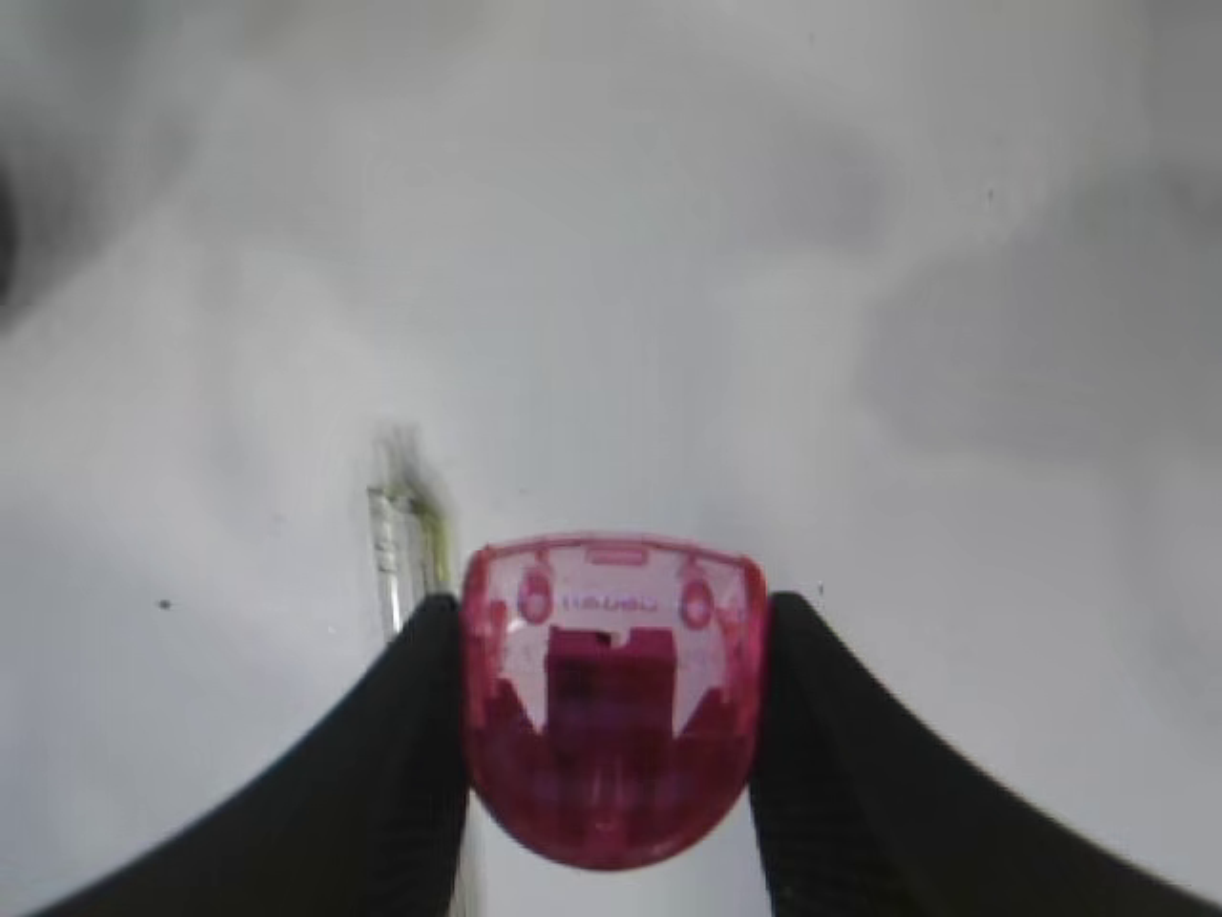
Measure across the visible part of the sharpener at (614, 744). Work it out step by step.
Actual size: about 4.0 cm
Opposite edges: (614, 535), (614, 870)
Size in pixels = 870 - 535 = 335 px
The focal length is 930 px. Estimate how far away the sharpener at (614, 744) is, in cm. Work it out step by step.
Distance from the camera = focal length * actual size / size in pixels = 930 * 4.0 / 335 = 11.1 cm
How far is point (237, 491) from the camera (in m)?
0.230
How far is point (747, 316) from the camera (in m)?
0.213
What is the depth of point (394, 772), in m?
0.078
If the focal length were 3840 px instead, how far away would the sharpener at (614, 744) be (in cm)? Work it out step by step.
Distance from the camera = focal length * actual size / size in pixels = 3840 * 4.0 / 335 = 45.9 cm
